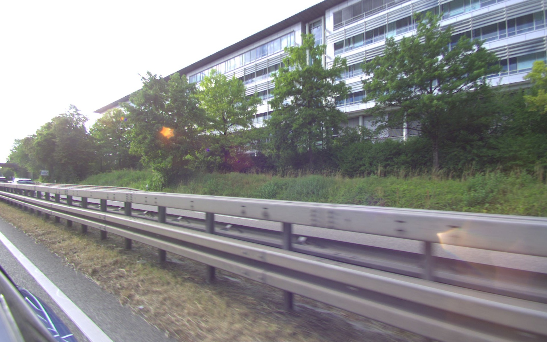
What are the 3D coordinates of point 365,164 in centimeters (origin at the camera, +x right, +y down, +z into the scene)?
(757, -44, 2248)

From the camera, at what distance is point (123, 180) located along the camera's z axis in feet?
119

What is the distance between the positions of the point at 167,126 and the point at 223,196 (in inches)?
383

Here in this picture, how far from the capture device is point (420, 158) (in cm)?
2023

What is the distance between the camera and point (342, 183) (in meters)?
17.8

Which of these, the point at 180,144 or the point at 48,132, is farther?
the point at 48,132

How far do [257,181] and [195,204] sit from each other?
6202mm

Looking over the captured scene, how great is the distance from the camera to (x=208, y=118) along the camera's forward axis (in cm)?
3141

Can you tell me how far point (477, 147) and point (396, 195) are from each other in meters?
8.53

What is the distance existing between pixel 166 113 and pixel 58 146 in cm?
3396

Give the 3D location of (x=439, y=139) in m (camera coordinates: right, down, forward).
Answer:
(11.41, -2.00, 19.01)

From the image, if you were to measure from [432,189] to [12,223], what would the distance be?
17.0m

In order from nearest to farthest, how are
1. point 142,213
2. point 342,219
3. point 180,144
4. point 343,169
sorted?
point 342,219 < point 142,213 < point 343,169 < point 180,144

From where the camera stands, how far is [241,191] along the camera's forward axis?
72.3ft

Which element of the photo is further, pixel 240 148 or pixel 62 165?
pixel 62 165

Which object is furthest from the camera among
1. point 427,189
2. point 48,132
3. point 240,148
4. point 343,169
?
point 48,132

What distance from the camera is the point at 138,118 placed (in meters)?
28.7

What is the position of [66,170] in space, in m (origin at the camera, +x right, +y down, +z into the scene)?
(-37.37, 0.16, 52.47)

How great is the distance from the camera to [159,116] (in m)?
28.0

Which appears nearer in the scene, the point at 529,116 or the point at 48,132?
the point at 529,116

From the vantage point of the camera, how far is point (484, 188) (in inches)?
491

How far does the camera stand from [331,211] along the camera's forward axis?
607 inches

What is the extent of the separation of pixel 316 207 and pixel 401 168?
7877mm
